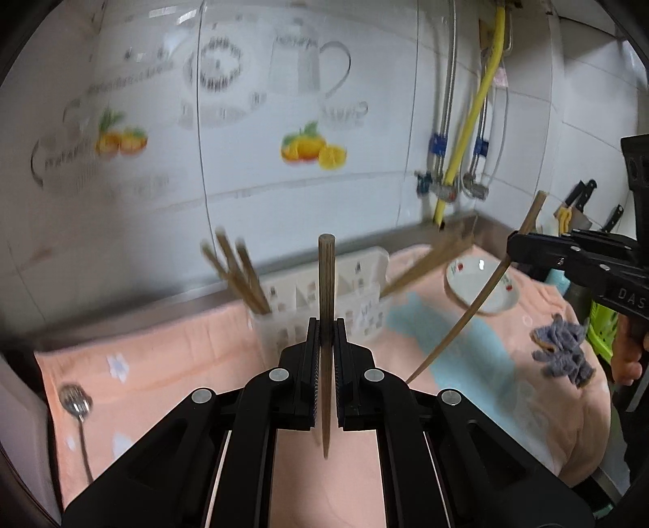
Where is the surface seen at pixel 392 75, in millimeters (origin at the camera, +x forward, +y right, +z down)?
(291, 99, -284)

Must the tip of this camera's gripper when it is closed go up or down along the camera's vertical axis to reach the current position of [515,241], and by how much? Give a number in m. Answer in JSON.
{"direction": "up", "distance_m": 0.049}

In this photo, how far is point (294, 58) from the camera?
0.223 metres

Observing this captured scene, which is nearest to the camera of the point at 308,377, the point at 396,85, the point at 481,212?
the point at 308,377

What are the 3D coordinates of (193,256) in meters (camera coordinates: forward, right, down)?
(0.295, -0.174, -0.008)

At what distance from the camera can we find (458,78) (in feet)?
1.132

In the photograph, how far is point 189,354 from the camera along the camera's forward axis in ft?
0.972

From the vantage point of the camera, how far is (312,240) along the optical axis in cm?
38.6

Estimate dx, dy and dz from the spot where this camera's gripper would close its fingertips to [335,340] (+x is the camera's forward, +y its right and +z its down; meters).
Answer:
(-0.028, 0.004, -0.002)

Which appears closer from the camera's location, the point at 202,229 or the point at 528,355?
the point at 202,229

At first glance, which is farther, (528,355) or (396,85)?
(528,355)

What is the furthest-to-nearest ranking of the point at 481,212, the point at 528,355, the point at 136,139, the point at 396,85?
the point at 481,212, the point at 528,355, the point at 396,85, the point at 136,139

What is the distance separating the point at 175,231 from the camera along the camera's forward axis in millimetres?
264

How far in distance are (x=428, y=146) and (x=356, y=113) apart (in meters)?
0.178

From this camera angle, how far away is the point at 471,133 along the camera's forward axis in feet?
1.228

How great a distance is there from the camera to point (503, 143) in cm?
45.8

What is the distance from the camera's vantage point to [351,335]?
0.317 metres

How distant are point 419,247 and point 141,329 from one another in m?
0.513

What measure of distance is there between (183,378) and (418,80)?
0.599 meters

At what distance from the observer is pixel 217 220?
29.0 cm

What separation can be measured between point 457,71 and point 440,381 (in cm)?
56.5

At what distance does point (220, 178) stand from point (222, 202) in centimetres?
3.1

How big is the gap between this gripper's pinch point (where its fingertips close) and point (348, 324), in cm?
17.4

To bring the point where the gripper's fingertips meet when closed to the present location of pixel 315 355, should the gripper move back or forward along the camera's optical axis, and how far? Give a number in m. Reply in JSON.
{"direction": "back", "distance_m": 0.037}

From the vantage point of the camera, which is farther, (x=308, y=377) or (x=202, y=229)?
(x=202, y=229)

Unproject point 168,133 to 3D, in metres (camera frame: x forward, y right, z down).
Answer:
(0.203, -0.170, -0.139)

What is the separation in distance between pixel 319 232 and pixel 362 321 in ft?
0.500
